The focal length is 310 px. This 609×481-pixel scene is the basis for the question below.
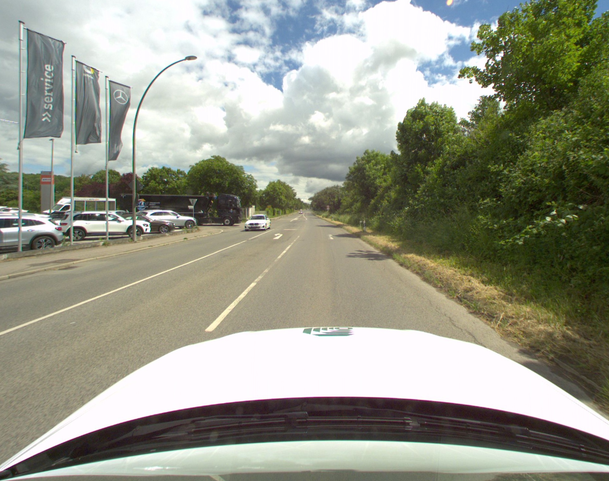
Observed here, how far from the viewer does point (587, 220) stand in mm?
4544

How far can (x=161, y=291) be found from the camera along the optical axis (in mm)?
6329

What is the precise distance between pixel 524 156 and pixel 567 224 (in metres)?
3.31

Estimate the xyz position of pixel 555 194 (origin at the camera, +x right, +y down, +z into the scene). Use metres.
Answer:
(5.37, -0.96, 6.12)

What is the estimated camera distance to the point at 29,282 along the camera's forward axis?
25.7ft

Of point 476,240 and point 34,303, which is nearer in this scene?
point 34,303

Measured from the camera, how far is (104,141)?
17246mm

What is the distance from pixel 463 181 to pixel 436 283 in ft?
21.0

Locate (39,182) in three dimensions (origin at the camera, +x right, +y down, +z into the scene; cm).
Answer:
(-3457, -769, 4189)

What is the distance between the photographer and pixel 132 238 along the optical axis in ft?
56.7

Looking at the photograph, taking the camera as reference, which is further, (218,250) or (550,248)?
(218,250)

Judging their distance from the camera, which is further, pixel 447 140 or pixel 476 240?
pixel 447 140

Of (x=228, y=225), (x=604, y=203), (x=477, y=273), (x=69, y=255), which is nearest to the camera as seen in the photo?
(x=604, y=203)

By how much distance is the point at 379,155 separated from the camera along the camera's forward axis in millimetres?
35957

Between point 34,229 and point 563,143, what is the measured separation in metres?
18.6

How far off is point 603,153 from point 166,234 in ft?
71.6

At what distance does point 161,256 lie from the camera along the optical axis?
1166cm

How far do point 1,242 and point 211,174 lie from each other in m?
34.3

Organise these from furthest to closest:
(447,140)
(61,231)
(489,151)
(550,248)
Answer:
(447,140), (61,231), (489,151), (550,248)

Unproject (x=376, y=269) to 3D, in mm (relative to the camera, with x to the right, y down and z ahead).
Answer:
(1925, 743, 7996)

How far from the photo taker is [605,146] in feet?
17.0

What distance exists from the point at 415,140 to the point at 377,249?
10193mm

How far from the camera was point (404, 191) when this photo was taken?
20.9 metres
